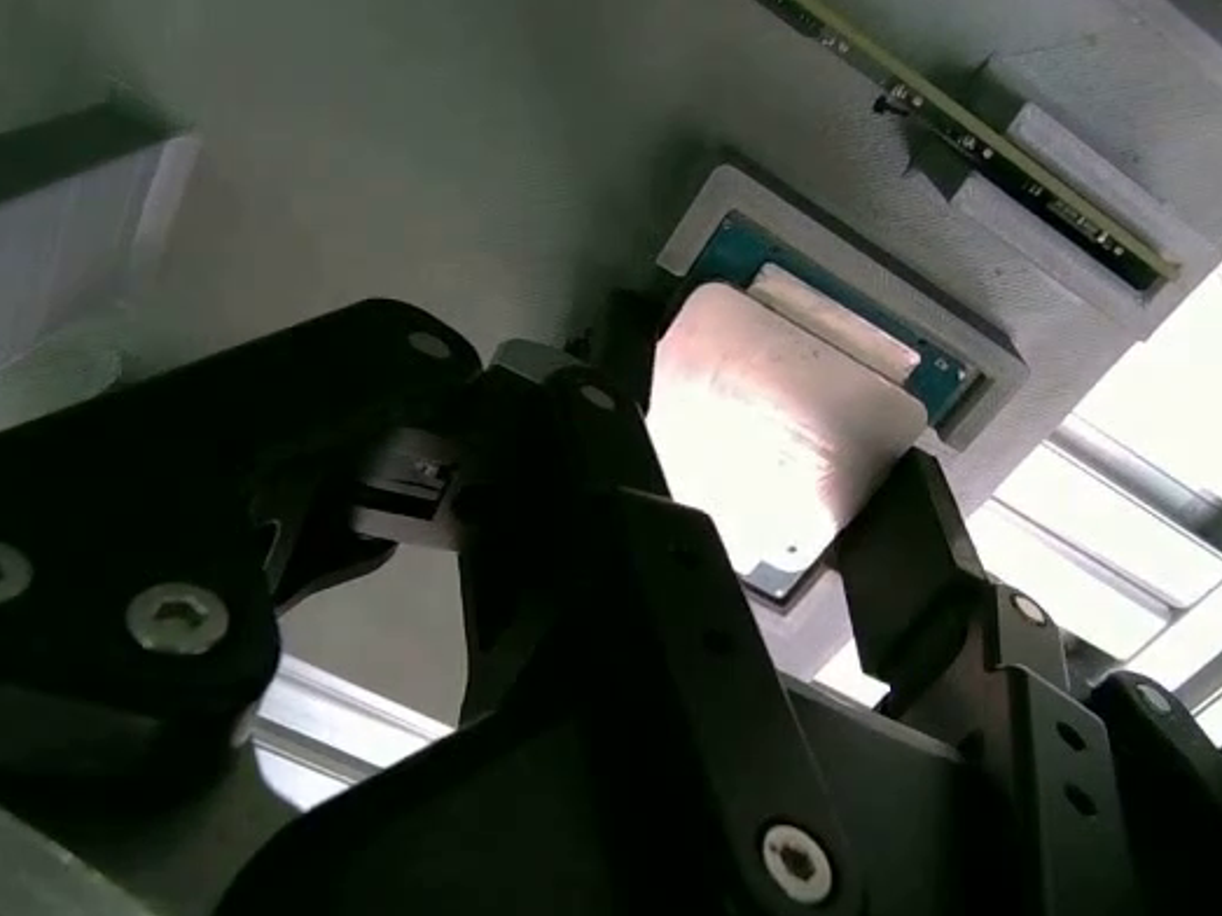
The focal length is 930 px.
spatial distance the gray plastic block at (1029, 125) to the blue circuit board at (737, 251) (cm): 4
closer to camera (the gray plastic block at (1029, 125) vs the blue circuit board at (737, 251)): gray plastic block
